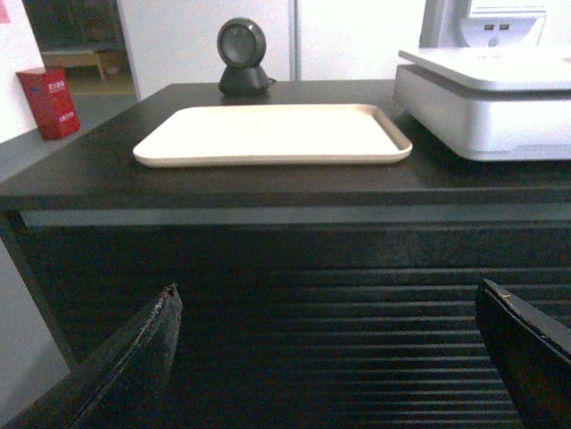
Work out how far point (x=326, y=237) is from the camera's viewpoint.
a: 756 mm
b: 350 mm
b: 350 mm
Could you estimate how far point (x=98, y=354) is from the camera?
a: 74 mm
b: 161 mm
c: 772 mm
d: 353 mm
a: 74 mm
Length of the straight line joining point (x=111, y=293) and point (x=326, y=237)?
a: 127 mm
b: 456 mm
c: 241 mm
c: 241 mm
Estimate how far from the lens point (x=421, y=357) is.
a: 844 mm
b: 426 mm
c: 1673 mm
b: 426 mm
What distance is point (x=185, y=194) from the camera at?
a: 164 mm
b: 339 mm
b: 339 mm
So how far away from us is point (x=111, y=293) in this picture?
a: 875 mm
b: 1312 mm
c: 390 mm
d: 584 mm
c: 390 mm
Along the viewing direction, how far away is point (x=330, y=170)?
a: 175 mm
b: 800 mm
c: 375 mm
d: 1709 mm
c: 375 mm
From this vantage point, how far off is point (x=440, y=211)?
a: 340 mm
b: 194 mm
a: 340 mm
